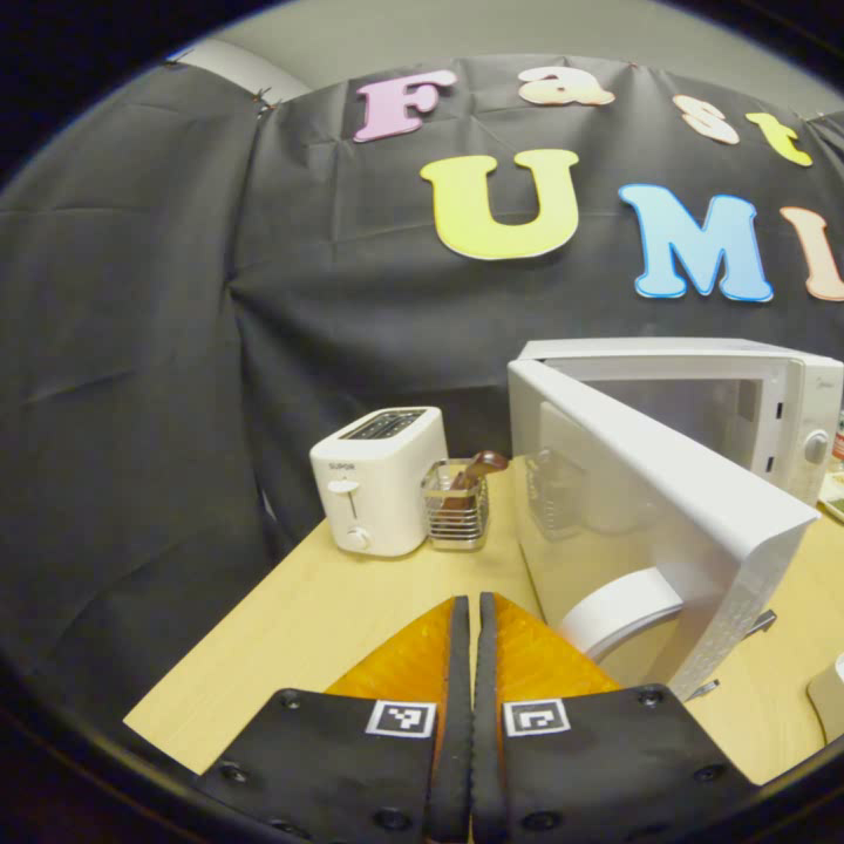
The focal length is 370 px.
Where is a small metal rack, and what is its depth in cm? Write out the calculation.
Position in the image: (455, 508)
Edge pixels: (423, 506), (487, 502)
Span in the image = √((487 − 423)² + (506 − 502)²) = 64 px
Actual span ≈ 8.9 cm
Distance from the camera = focal length × actual span ÷ span in the image = 370 × 8.9 ÷ 64 = 51.5 cm
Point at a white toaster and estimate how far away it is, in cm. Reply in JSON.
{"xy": [378, 455], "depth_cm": 44.7}
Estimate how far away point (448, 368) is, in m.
0.78
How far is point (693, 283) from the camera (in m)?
0.66
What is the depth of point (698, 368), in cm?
36.0
